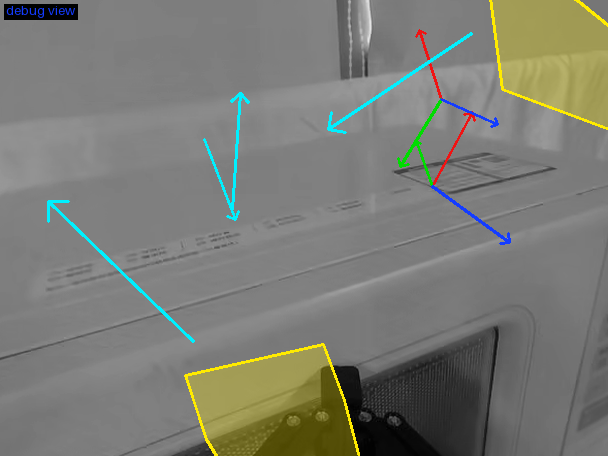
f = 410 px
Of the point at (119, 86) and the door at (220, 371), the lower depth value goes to the door at (220, 371).
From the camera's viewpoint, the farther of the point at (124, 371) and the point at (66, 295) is the point at (66, 295).
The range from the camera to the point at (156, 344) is 0.155 metres.
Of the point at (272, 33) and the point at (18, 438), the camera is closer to the point at (18, 438).
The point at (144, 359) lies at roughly 0.152 metres from the camera.
